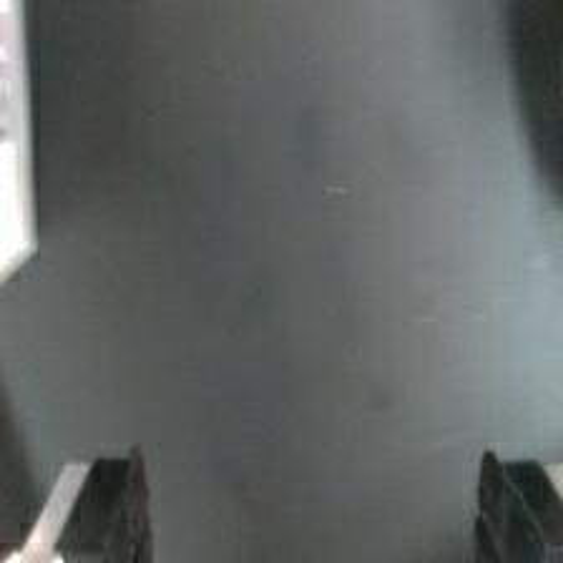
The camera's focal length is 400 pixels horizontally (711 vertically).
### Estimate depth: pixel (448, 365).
Around 15.7 cm

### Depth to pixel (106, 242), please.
Around 13.6 cm

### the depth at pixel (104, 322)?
Around 14.0 cm

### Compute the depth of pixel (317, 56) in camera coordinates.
Around 13.5 cm

